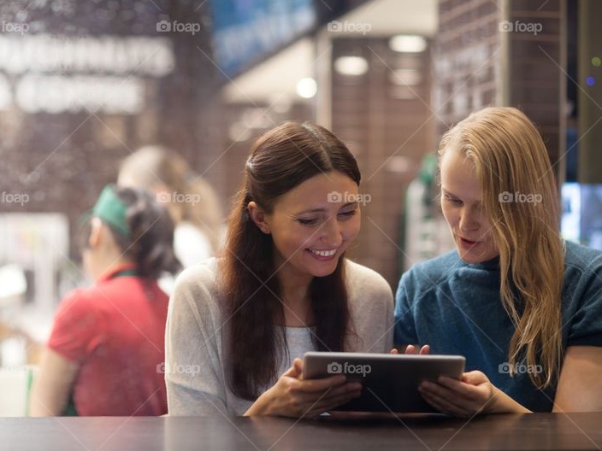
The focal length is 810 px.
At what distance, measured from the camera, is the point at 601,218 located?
263cm

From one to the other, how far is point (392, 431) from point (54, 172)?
10.2ft

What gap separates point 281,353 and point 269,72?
3.09 metres

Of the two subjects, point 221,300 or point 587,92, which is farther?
point 587,92

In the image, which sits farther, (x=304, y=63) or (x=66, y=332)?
(x=304, y=63)

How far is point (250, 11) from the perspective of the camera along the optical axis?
413 cm

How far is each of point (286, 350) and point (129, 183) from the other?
4.36ft

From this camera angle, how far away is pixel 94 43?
13.2 ft

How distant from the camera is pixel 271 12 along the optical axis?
13.7ft

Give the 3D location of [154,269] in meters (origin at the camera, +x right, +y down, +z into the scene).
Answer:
(-0.45, 0.13, 2.51)

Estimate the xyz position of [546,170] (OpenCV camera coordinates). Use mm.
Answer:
(567, -127, 1854)

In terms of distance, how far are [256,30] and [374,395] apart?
3258 mm

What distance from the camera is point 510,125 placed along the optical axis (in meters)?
1.81

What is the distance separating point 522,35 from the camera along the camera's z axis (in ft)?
8.45

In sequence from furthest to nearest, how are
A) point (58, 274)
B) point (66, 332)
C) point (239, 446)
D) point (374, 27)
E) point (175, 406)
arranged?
point (374, 27), point (58, 274), point (66, 332), point (175, 406), point (239, 446)

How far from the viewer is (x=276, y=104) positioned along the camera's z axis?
5.24 metres

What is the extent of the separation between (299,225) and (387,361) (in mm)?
522

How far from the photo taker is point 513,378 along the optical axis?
69.2 inches

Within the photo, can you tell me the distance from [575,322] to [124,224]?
1.44m

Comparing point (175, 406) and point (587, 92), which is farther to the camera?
point (587, 92)

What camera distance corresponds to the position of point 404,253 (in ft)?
13.0

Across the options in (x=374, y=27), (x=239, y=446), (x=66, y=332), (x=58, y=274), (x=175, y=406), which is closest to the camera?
(x=239, y=446)

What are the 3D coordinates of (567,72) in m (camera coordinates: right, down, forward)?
(0.85, -0.49, 2.56)
